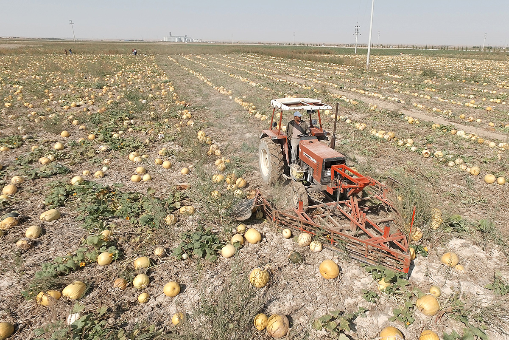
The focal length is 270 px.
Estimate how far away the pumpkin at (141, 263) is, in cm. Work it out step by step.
Edge pixels: (133, 262), (150, 262)
True span: about 27.1 cm
Span in pixels = 150 - 133 = 17 px
Depth = focal length * true span / span in pixels = 270 * 27.1 / 17 = 430.4 cm
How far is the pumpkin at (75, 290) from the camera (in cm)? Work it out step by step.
Edge pixels: (62, 290), (85, 290)
True span: about 31.8 cm
Span in pixels = 85 - 62 = 23 px
Depth = focal length * true span / span in pixels = 270 * 31.8 / 23 = 373.3 cm
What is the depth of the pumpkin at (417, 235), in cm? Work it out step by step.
Edge pixels: (416, 226), (416, 241)
True span: about 25.6 cm
Span in pixels = 241 - 226 = 15 px
Depth = focal length * true span / span in pixels = 270 * 25.6 / 15 = 460.8 cm
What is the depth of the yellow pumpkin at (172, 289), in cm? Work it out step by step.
Edge pixels: (163, 289), (180, 289)
True span: about 24.4 cm
Span in pixels = 180 - 163 = 17 px
Depth = focal length * true span / span in pixels = 270 * 24.4 / 17 = 387.5 cm
